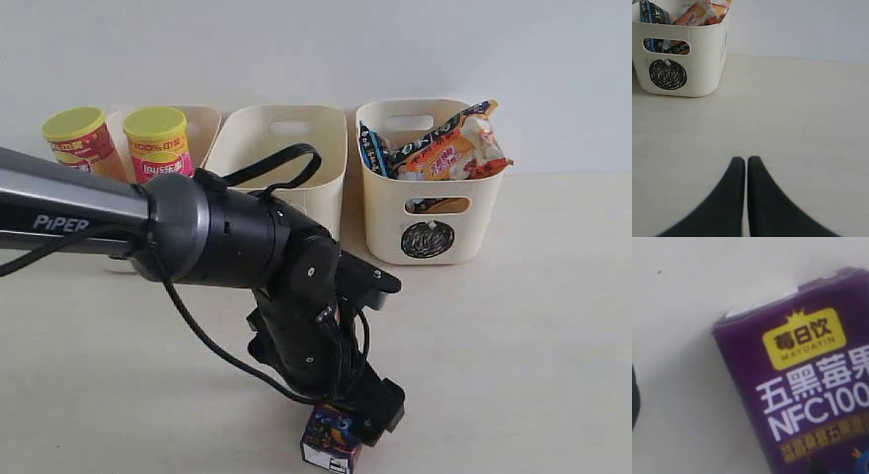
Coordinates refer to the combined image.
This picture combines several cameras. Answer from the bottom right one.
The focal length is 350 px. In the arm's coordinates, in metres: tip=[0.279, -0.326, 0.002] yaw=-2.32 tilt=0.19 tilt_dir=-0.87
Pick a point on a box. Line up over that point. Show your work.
Box: pixel (828, 398)
Where the gripper would land: (785, 410)
Error right in the image ≈ 0.012 m
Error up in the image ≈ 0.011 m
Image right, in the arm's axes = (cos(yaw), sin(yaw)) = (cos(-2.32), sin(-2.32)) = (-0.681, -0.732)
Image up, in the arm's axes = (-sin(yaw), cos(yaw)) = (0.732, -0.681)
Move = error right × image right + error up × image up = 0.012 × (-0.681, -0.732) + 0.011 × (0.732, -0.681) = (0.000, -0.016) m
Goal = tip + move = (0.279, -0.326) + (0.000, -0.016) = (0.279, -0.342) m
Length of the move = √(0.000² + (-0.016)²) = 0.016 m
Lined up before the move (within 0.02 m)? 0.016 < 0.02, so yes
